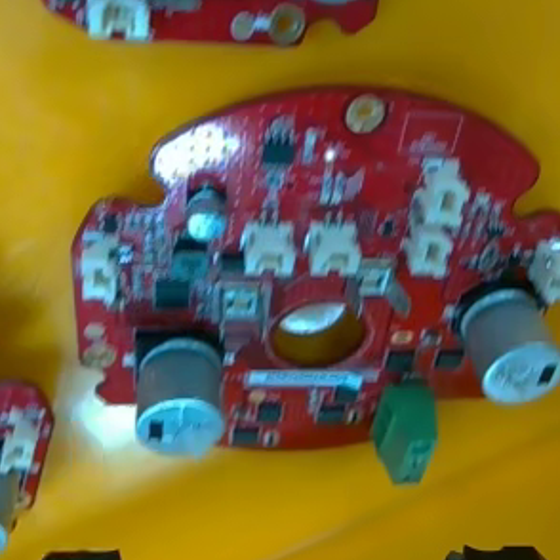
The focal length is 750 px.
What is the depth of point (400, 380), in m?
0.158
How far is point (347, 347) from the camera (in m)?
0.153
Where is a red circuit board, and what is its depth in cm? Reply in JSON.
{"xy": [301, 159], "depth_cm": 12.1}
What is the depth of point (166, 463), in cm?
16.8
